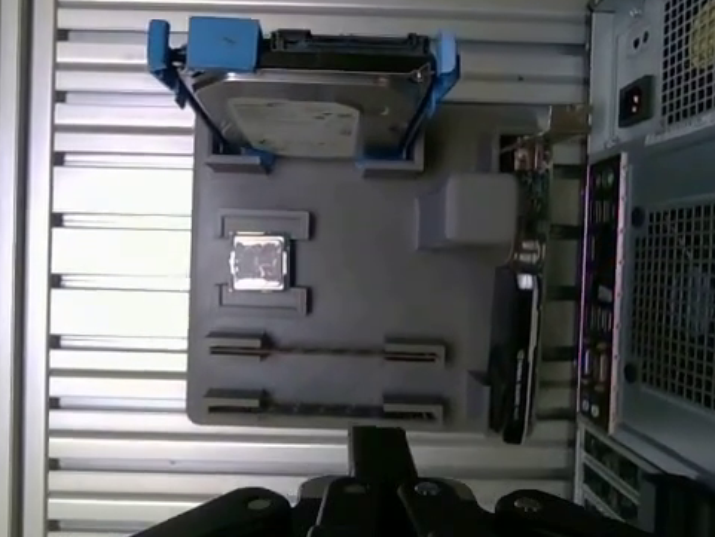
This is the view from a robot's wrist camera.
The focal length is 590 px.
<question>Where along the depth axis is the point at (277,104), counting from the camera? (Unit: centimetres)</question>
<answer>The point at (277,104) sits about 25.4 centimetres away.</answer>
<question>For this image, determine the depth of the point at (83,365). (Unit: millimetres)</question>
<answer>Looks like 372 millimetres.</answer>
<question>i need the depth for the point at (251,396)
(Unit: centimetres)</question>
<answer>Looks like 35.3 centimetres.</answer>
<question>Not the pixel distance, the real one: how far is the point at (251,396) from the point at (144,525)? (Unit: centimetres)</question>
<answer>About 11.9 centimetres.</answer>
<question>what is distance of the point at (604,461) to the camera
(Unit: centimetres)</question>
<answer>It's roughly 34.0 centimetres from the lens.</answer>
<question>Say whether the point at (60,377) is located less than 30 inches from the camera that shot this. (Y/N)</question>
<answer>Y</answer>
